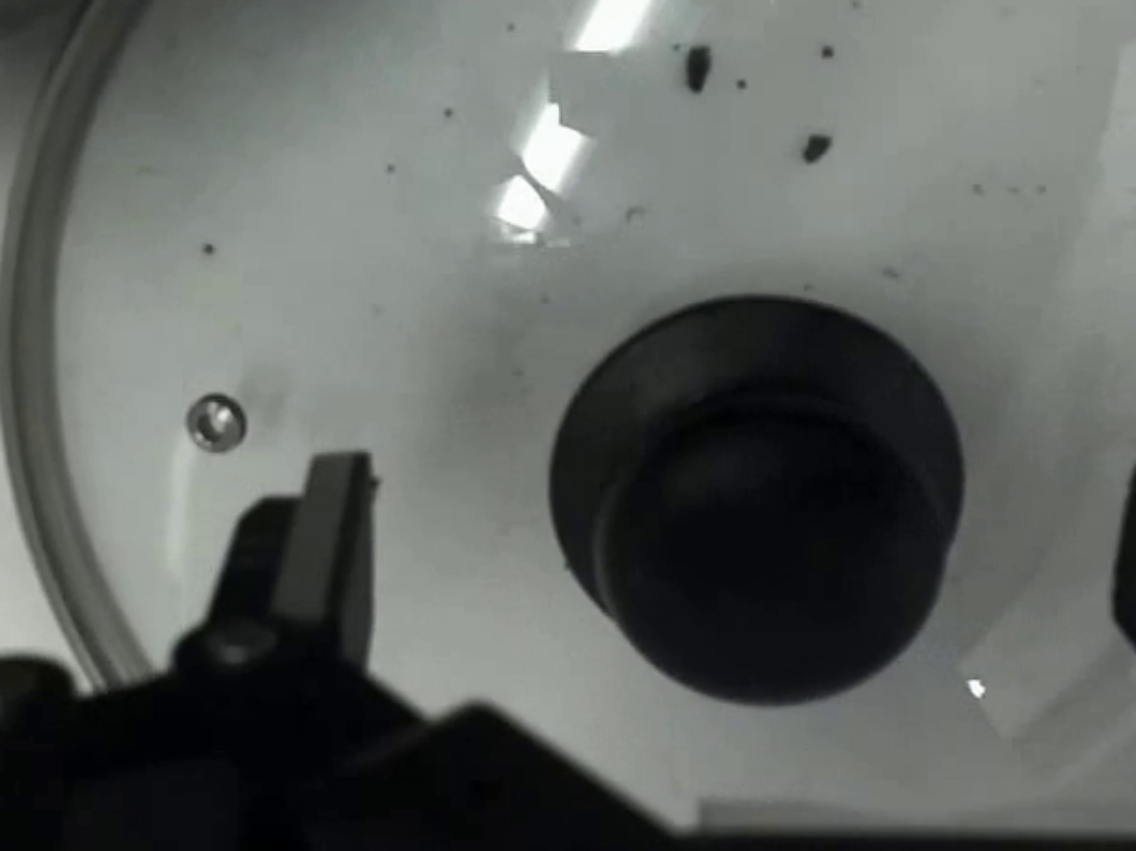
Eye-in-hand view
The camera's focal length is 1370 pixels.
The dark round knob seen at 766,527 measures 0.046 m across.
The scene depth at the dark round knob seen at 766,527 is 0.194 m.
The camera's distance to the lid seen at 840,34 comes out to 0.214 m.
